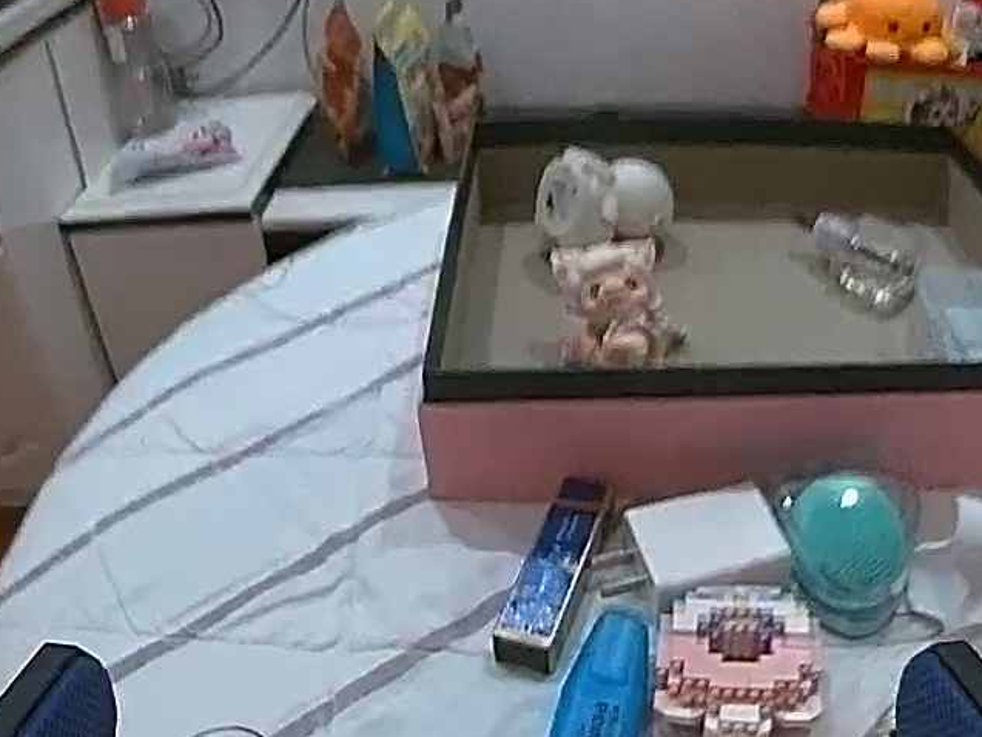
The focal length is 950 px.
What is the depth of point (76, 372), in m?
1.296
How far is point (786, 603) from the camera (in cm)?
28.5
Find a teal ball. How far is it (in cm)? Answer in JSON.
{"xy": [847, 537], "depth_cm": 30.1}
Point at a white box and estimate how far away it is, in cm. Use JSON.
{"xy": [703, 537], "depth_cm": 31.3}
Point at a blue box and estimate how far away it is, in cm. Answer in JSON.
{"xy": [554, 577], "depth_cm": 31.0}
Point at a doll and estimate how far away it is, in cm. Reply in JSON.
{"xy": [608, 304], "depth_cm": 38.7}
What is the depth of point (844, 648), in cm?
29.0
